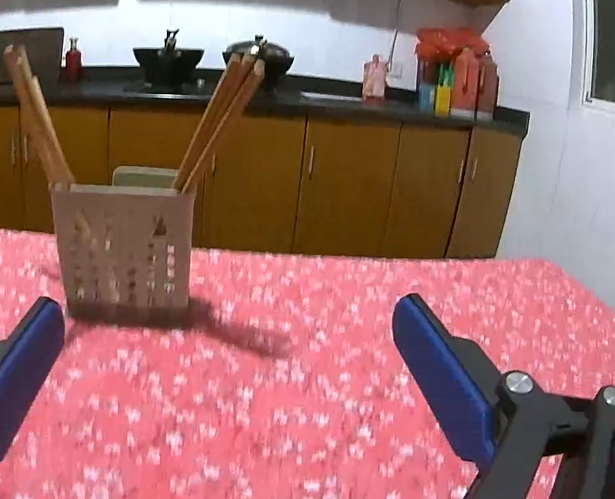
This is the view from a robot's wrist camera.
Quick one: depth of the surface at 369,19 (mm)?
1920
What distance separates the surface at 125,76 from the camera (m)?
1.718
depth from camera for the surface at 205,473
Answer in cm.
24.1
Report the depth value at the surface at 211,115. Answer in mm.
289
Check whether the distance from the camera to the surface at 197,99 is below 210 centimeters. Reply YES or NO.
YES
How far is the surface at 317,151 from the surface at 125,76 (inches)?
42.2
